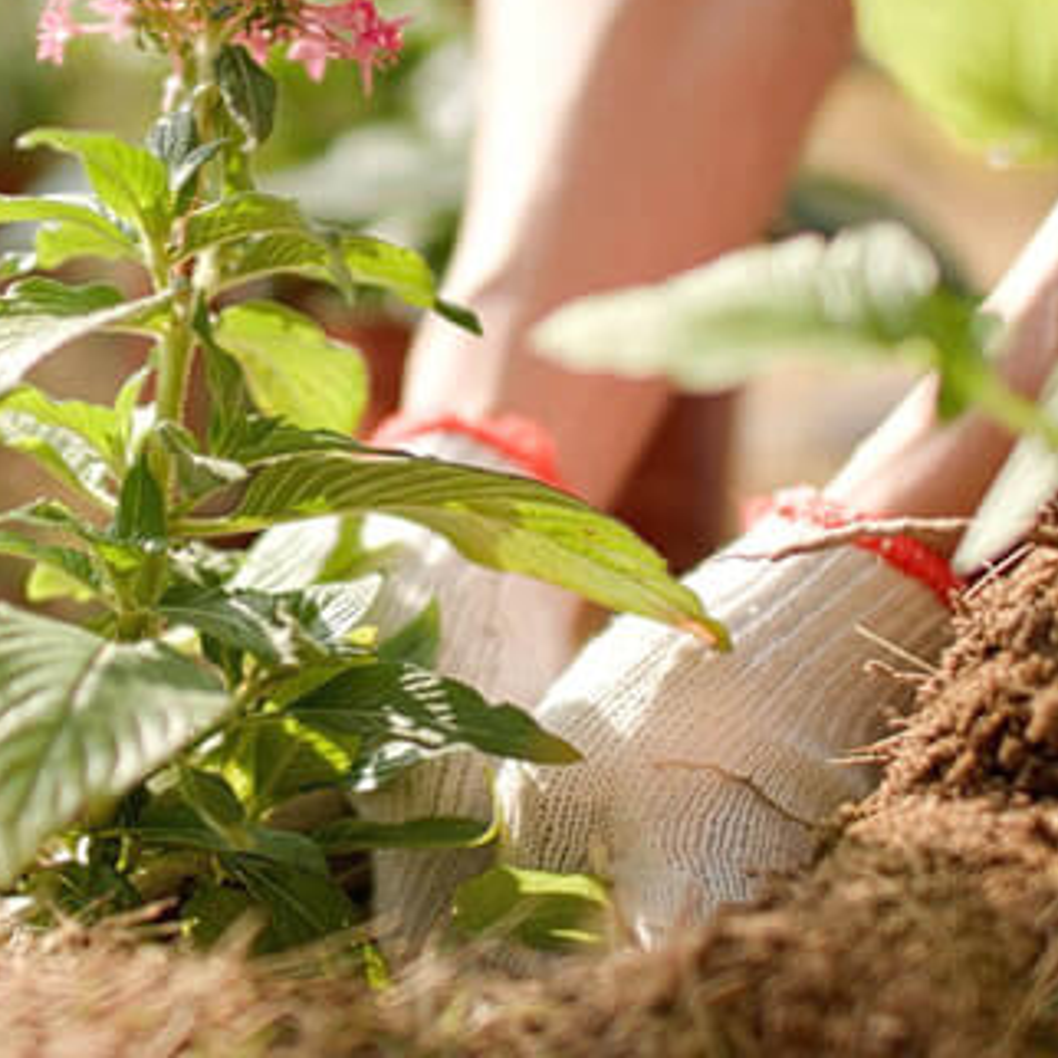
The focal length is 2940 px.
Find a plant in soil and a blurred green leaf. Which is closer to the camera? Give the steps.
Plant in soil: pixel (198, 458), depth ≈ 83.0 cm
Blurred green leaf: pixel (763, 313), depth ≈ 72.6 cm
Compare the depths: 72.6 < 83.0
Closer: blurred green leaf
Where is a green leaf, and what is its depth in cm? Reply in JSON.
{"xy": [481, 524], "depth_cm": 86.3}
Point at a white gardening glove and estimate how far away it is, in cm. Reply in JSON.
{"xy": [478, 655], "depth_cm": 100.6}
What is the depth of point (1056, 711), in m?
0.835
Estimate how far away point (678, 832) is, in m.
0.897
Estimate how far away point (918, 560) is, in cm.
93.2
